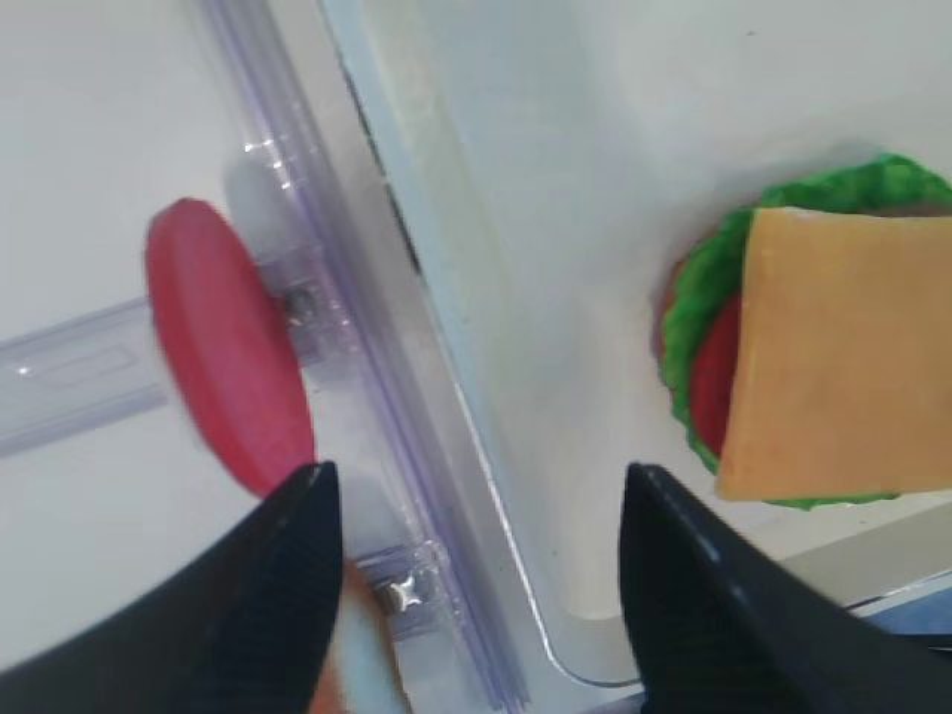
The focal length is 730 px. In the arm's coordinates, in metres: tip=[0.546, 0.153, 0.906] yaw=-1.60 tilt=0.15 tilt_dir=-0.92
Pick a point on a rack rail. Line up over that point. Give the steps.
Rack rail: pixel (322, 348)
Where the gripper would land: (432, 309)
Error right in the picture: about -0.037 m
Error up in the picture: about -0.012 m
Picture right, in the arm's axes = (cos(yaw), sin(yaw)) = (cos(-1.60), sin(-1.60)) = (-0.029, -1.000)
Picture up, in the arm's axes = (-sin(yaw), cos(yaw)) = (1.000, -0.029)
Move = error right * picture right + error up * picture up = -0.037 * (-0.029, -1.000) + (-0.012) * (1.000, -0.029) = (-0.011, 0.037) m
Target = tip + move = (0.546, 0.153) + (-0.011, 0.037) = (0.535, 0.190) m
Distance to move = sqrt((-0.011)^2 + 0.037^2) = 0.039 m
Already lined up (within 0.02 m)? 0.039 >= 0.02, so no
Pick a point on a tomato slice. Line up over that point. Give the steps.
Tomato slice: pixel (231, 345)
Where the gripper would land: (432, 309)
Error right in the picture: about -0.048 m
Error up in the picture: about 0.013 m, ignoring height (the point only appears below the landing spot because of the viewpoint)
Picture right, in the arm's axes = (cos(yaw), sin(yaw)) = (cos(-1.60), sin(-1.60)) = (-0.029, -1.000)
Picture up, in the arm's axes = (-sin(yaw), cos(yaw)) = (1.000, -0.029)
Move = error right * picture right + error up * picture up = -0.048 * (-0.029, -1.000) + 0.013 * (1.000, -0.029) = (0.014, 0.048) m
Target = tip + move = (0.546, 0.153) + (0.014, 0.048) = (0.560, 0.201) m
Distance to move = sqrt(0.014^2 + 0.048^2) = 0.050 m
Already lined up (within 0.02 m)? 0.050 >= 0.02, so no
